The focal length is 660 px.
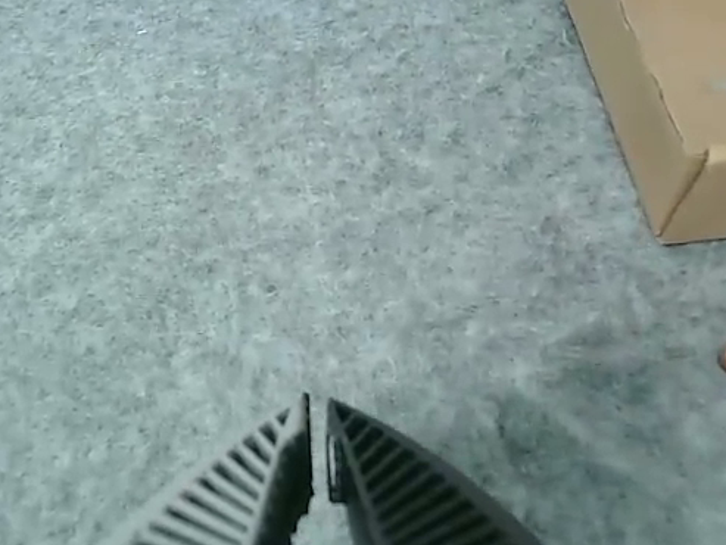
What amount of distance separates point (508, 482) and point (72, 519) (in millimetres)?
111

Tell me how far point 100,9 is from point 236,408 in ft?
0.562

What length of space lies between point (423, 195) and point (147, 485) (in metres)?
0.113

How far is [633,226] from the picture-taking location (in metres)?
0.194

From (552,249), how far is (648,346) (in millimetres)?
39

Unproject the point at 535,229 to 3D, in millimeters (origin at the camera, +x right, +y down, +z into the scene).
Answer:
(51, -13, 196)

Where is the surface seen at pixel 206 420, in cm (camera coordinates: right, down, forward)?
(-4.2, 4.0, 17.8)

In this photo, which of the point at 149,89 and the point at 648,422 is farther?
the point at 149,89

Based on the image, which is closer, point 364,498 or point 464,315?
point 364,498

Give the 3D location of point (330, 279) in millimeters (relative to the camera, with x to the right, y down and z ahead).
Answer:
(-9, 2, 194)

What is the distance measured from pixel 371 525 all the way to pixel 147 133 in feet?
0.579

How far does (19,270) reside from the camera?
0.208 metres

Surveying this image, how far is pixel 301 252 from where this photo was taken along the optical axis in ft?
0.655

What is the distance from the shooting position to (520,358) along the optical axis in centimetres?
17.6

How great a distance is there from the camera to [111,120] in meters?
0.234

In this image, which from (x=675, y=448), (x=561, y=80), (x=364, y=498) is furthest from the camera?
(x=561, y=80)

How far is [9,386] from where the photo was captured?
0.623ft

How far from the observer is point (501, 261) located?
191 mm

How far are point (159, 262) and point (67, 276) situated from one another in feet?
0.094

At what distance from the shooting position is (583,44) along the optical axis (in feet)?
0.774

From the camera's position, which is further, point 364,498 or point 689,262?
point 689,262

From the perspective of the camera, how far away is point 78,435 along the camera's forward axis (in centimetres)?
18.0

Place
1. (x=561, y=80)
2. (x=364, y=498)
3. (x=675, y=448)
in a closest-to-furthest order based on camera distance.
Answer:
(x=364, y=498), (x=675, y=448), (x=561, y=80)
